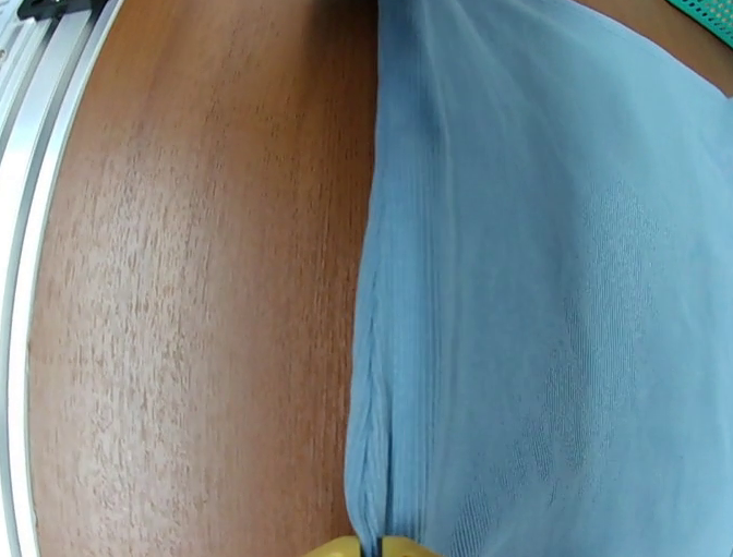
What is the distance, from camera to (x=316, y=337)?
16.7 centimetres

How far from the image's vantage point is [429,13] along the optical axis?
0.626ft

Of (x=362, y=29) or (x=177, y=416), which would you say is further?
(x=362, y=29)

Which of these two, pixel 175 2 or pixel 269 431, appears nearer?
pixel 269 431

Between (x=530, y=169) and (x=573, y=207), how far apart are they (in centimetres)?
2.6

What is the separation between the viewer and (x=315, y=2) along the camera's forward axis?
19.9 cm

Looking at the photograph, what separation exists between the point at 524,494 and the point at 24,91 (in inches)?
11.74

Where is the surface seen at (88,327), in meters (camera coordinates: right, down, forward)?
(-0.108, 0.017, 0.153)

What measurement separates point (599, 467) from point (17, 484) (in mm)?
253

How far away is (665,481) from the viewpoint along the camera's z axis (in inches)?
6.91

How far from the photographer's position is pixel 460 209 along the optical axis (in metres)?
0.177

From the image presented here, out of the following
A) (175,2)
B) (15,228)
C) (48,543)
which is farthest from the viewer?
(175,2)

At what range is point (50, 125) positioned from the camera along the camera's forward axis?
164 millimetres

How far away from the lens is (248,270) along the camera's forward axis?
0.168m

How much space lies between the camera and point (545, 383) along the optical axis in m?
0.171

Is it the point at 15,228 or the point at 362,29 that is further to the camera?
the point at 362,29

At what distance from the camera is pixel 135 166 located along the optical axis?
16.8 centimetres

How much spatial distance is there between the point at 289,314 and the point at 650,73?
0.269 meters

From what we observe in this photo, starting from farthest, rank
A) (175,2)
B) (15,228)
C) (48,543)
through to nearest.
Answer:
(175,2)
(15,228)
(48,543)

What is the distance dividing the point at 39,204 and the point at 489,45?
0.222 m

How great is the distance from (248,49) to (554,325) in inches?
7.17

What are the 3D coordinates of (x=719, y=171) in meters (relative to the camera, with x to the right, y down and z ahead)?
(0.230, -0.077, 0.225)

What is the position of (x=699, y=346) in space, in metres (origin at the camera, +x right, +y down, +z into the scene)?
(0.179, 0.032, 0.194)
